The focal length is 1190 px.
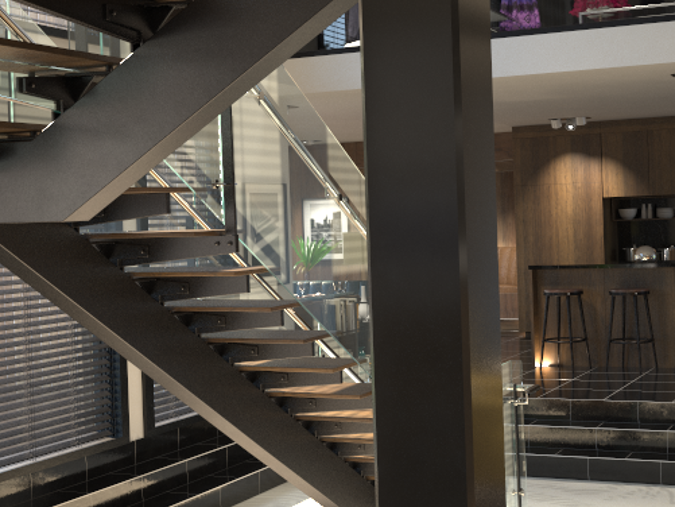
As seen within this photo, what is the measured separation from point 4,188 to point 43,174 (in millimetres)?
152

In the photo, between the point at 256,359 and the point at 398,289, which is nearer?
the point at 398,289

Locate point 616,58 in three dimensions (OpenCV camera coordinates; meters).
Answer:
(2.21, -1.54, 9.36)

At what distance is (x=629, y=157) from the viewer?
14623 millimetres

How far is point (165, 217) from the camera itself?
6.42 meters

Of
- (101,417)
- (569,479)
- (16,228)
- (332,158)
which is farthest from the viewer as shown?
(569,479)

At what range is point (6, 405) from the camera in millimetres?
7706

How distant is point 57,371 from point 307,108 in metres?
3.39

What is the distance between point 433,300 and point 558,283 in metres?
10.4

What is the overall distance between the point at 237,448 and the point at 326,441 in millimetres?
2835

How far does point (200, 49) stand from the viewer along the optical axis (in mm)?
3272

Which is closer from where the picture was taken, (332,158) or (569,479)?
(332,158)

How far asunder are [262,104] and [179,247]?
2.42 ft

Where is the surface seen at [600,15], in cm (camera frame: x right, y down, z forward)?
(620, -561, 2788)

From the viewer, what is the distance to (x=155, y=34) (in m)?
3.33

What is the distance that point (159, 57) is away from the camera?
333 centimetres

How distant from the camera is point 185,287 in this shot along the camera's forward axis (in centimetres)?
532

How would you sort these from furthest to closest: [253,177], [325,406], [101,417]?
[101,417]
[325,406]
[253,177]

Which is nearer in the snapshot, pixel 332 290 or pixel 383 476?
pixel 383 476

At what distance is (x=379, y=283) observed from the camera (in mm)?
2014

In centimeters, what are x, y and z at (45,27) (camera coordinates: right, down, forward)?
(-194, -150, 797)

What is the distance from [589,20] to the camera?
2852 centimetres

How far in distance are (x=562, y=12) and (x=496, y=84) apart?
23.9m
